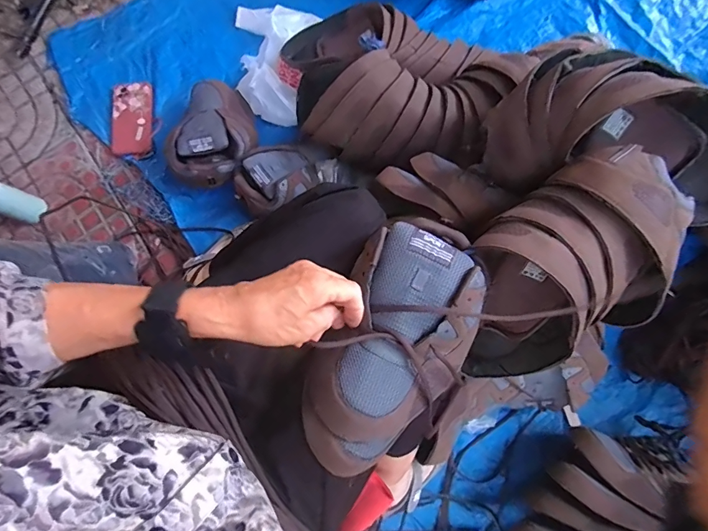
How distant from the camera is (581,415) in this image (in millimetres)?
730

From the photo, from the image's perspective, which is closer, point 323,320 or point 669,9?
point 323,320

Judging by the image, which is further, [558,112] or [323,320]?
[558,112]

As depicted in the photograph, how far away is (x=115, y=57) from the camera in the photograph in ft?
2.923

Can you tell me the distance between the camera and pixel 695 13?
3.079 ft

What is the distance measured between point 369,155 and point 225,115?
11.59 inches

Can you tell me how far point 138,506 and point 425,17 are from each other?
1004mm

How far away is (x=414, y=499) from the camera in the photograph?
1.937 feet

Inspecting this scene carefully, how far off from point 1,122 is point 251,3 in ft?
1.982

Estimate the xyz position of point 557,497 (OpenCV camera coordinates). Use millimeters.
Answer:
(292, 333, 581)

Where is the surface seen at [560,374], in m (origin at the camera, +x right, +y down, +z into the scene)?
(0.311, 0.163, 0.609)

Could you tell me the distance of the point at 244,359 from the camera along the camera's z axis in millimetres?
408

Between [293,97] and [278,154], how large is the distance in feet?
0.566

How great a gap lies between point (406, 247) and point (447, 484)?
1.645 ft

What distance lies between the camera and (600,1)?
93.6 centimetres

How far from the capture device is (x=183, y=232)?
0.772m

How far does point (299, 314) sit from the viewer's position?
0.305m

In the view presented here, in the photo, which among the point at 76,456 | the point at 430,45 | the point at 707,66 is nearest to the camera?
the point at 76,456

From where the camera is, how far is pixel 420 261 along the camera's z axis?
363 mm

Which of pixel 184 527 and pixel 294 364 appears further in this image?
pixel 294 364

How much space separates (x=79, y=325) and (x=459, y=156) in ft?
1.751

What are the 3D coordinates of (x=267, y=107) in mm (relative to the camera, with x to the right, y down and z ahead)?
(-174, -320, 819)

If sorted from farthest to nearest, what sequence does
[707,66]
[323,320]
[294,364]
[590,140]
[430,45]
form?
[707,66] > [430,45] > [590,140] > [294,364] > [323,320]
